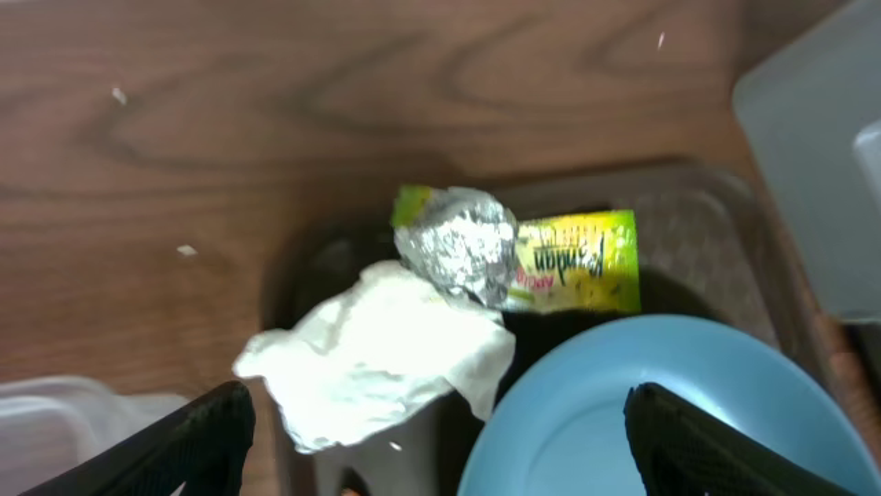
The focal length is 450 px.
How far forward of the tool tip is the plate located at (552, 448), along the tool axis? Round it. 0.09 m
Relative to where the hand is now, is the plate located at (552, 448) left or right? right
